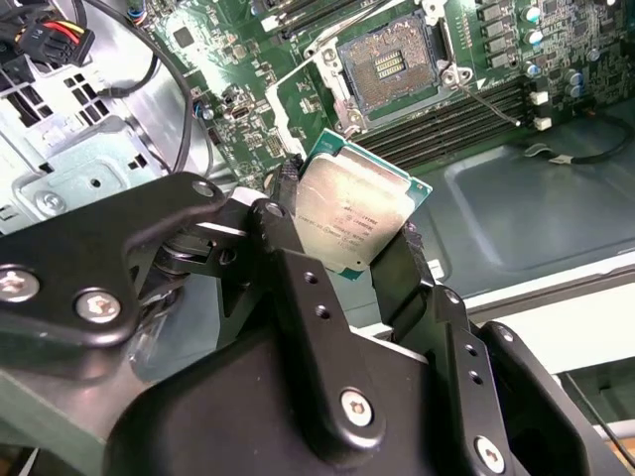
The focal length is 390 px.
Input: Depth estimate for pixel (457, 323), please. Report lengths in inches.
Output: 4.2 in
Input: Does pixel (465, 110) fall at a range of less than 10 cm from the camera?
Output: No
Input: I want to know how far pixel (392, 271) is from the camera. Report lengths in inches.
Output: 5.5 in
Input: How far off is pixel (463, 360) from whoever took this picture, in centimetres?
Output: 8.9 cm
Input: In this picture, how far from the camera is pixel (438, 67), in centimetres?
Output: 26.9 cm
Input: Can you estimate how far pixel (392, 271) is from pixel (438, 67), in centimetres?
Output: 19.0 cm
